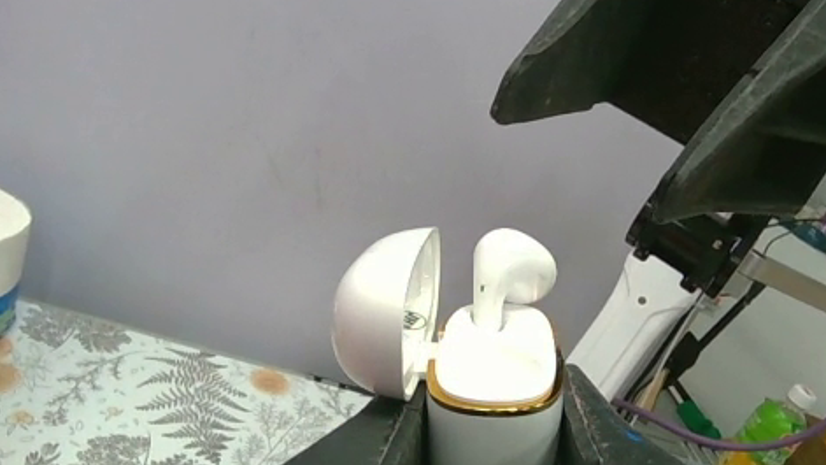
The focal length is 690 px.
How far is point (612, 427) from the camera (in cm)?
10.2
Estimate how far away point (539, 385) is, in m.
0.110
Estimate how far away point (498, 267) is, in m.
0.136
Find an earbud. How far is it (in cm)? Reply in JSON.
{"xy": [512, 265], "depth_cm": 13.7}
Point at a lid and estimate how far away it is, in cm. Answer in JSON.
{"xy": [384, 313], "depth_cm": 10.7}
